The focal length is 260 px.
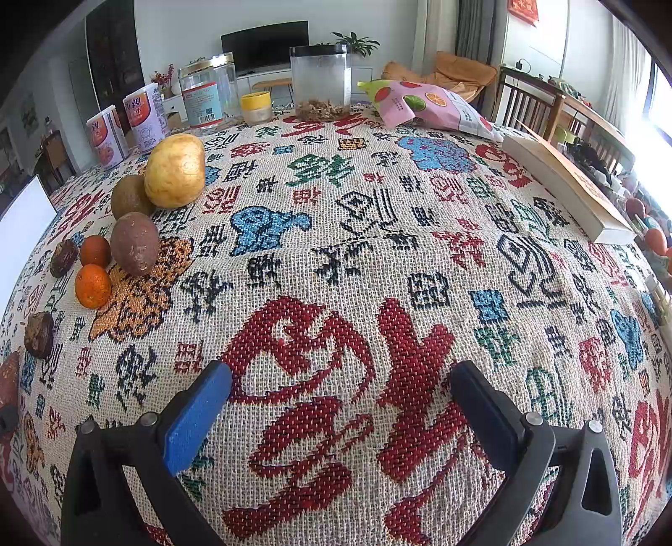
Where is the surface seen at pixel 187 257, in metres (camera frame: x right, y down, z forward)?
(-0.104, -0.022, 0.154)

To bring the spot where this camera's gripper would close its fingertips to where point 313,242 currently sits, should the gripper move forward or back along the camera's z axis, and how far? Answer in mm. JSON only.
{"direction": "forward", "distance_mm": 27}

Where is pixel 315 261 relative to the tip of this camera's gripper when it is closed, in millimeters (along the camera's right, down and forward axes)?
(-14, -52, 8)

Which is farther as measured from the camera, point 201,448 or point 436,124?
point 436,124

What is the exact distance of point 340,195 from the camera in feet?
0.607

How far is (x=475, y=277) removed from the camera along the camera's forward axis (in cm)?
13.6

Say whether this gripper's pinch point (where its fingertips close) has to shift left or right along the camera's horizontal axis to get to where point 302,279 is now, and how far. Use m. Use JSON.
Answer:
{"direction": "left", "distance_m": 0.021}

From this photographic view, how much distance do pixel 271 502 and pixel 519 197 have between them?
0.973ft

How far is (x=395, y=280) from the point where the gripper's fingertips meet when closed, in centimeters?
5.0

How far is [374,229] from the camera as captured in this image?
16.4 cm

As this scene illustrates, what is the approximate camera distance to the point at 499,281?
135mm

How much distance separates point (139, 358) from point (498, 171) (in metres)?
0.356

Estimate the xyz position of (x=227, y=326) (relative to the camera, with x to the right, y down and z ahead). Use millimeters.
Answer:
(-58, 19, 124)

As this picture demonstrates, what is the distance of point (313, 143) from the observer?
250mm

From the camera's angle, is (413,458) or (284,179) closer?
(413,458)

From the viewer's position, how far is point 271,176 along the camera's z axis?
20.6 cm

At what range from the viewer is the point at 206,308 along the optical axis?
0.129 metres

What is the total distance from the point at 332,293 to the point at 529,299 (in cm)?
12.3

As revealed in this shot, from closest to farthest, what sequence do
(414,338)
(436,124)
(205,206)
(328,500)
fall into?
(328,500), (414,338), (205,206), (436,124)

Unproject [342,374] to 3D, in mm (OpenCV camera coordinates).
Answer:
(1, 38, 110)

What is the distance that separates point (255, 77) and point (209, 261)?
2.664m

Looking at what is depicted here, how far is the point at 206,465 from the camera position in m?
0.082

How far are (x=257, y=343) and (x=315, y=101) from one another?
13.04 inches

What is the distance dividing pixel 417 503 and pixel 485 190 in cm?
23.6

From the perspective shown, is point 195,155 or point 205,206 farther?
point 205,206

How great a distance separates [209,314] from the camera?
0.418 feet

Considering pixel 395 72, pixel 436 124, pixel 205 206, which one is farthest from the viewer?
pixel 395 72
